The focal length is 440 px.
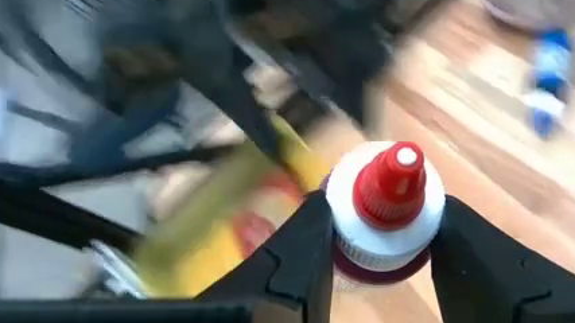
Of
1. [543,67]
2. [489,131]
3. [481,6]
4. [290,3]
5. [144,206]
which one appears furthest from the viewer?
[144,206]

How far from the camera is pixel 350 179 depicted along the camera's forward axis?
0.318 feet

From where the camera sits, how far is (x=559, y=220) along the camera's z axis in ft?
1.221

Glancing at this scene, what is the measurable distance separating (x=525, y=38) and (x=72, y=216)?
1.801 ft

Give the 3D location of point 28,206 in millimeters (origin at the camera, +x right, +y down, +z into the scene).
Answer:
(-258, 44, 478)

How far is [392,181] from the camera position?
0.271ft

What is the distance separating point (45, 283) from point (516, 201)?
96.69 inches

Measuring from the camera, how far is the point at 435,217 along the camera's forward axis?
0.295 ft

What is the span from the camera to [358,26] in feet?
0.777

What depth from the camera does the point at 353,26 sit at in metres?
0.235

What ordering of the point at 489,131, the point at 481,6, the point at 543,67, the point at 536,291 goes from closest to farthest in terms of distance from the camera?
the point at 536,291 < the point at 543,67 < the point at 489,131 < the point at 481,6

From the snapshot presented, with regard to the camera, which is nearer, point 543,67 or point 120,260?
point 543,67

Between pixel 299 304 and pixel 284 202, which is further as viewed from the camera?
pixel 284 202

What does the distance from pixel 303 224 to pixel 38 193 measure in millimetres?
465

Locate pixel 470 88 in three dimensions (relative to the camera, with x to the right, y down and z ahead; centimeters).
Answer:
(21.4, -8.5, 48.5)

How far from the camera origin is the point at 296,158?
563mm

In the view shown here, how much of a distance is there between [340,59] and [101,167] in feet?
1.141

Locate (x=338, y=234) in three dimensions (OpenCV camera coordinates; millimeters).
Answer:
(11, 16, 94)

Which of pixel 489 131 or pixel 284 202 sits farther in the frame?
pixel 284 202

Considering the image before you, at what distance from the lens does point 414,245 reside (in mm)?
91

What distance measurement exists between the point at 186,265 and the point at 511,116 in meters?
0.441

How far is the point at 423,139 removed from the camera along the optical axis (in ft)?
1.610

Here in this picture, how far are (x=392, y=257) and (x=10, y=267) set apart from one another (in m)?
2.977
